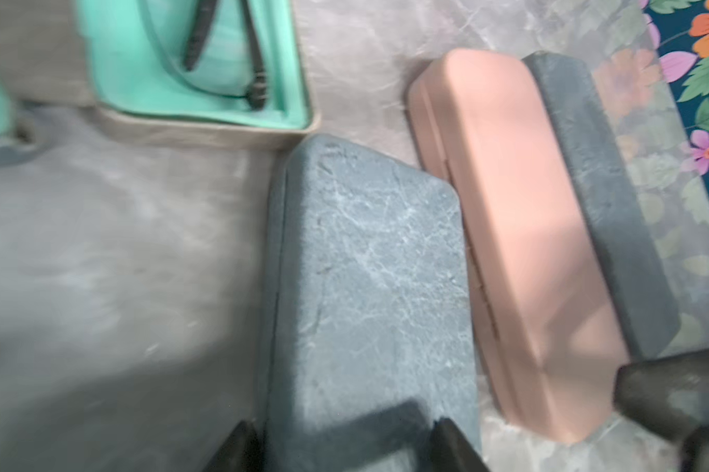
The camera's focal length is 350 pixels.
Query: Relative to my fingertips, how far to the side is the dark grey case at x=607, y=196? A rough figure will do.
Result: 5in to the right
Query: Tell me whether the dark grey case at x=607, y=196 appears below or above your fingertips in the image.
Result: above
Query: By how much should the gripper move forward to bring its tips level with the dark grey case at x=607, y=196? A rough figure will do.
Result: 5in
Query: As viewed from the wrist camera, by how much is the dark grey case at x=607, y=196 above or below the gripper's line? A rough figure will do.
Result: 1in up
